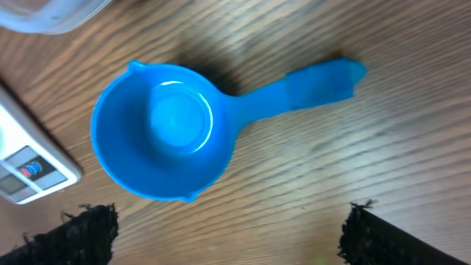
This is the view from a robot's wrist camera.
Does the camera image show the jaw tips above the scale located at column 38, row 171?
No.

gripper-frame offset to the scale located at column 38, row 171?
Go 227 mm left, 85 mm down and 156 mm forward.

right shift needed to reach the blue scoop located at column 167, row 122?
no

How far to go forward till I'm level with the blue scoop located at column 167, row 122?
Looks like 91 mm.

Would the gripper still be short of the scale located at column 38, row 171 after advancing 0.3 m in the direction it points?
no

